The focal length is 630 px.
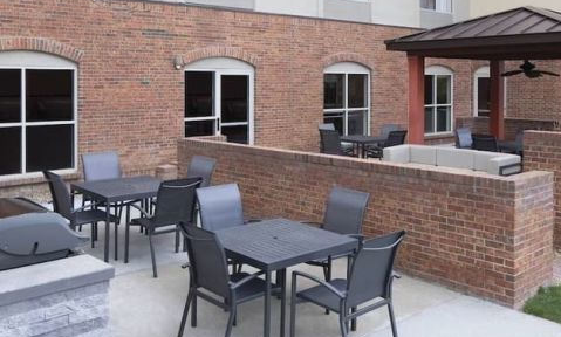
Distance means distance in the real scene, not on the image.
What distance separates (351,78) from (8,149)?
29.3 ft

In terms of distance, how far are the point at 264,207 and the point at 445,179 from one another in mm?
2977

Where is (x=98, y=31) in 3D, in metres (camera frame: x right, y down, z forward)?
(-3.28, -2.50, 11.63)

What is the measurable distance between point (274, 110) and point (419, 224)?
28.0 feet

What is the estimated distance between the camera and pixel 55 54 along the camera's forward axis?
11.1m

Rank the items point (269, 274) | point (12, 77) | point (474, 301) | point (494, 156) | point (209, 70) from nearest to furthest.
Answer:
point (269, 274)
point (474, 301)
point (494, 156)
point (12, 77)
point (209, 70)

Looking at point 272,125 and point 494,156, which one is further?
point 272,125

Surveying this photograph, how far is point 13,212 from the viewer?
14.6 feet

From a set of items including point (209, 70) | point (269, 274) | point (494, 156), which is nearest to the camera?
point (269, 274)

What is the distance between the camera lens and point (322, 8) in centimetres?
1573

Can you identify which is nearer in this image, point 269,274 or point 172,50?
point 269,274

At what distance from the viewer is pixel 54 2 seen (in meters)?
11.1

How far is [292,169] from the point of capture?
26.3 feet

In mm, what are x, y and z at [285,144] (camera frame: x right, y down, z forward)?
(118, -569, 14977)

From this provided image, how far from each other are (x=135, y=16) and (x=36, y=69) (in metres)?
2.12

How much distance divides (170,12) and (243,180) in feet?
17.1

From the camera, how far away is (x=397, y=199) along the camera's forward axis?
6.71 meters

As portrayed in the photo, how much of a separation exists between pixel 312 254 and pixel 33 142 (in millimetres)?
7884

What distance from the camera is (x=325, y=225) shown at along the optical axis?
6.08m

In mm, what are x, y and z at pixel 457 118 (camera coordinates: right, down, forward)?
(5614, -1577, 19781)

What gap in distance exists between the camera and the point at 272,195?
8376 mm

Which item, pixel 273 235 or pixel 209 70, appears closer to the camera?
pixel 273 235

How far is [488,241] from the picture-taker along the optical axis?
19.3ft
